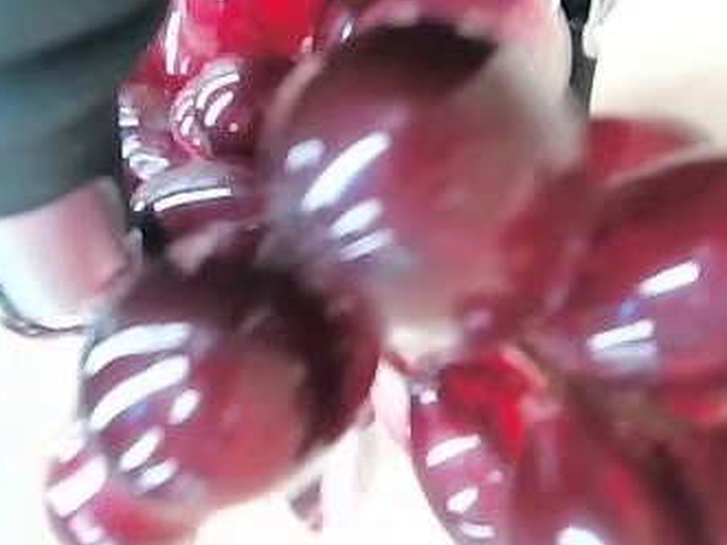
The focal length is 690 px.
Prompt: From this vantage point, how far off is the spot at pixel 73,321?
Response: Around 0.10 m.

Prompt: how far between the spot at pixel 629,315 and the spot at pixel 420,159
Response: Close to 0.04 m.

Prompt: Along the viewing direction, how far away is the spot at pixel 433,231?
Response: Estimated at 0.08 m.

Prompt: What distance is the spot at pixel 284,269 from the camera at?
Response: The spot at pixel 284,269 sits about 0.09 m away.

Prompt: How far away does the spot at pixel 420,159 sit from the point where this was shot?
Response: That's 0.08 m.

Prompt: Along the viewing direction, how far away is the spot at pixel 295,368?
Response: 0.09 m from the camera.

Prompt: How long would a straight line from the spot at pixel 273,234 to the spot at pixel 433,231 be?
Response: I get 0.02 m.

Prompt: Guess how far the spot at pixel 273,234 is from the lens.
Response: Estimated at 0.09 m.

